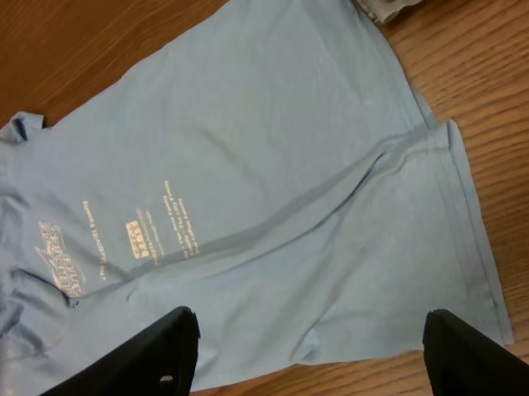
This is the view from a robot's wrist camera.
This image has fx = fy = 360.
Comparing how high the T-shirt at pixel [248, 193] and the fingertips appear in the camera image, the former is higher.
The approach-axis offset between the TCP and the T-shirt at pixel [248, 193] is 9.4 inches.
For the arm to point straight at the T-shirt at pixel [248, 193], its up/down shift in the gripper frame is 2.6 inches down.
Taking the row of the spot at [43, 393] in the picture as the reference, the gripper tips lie above it.
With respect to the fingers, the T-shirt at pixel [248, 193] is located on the left.
